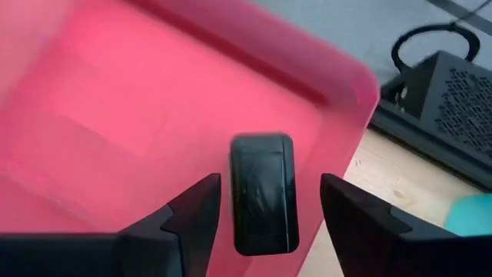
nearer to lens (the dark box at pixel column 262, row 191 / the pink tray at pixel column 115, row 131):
The dark box.
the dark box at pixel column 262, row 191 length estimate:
2.1in.
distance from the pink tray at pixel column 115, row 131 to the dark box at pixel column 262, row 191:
5.6in.
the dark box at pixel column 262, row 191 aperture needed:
1.1in.
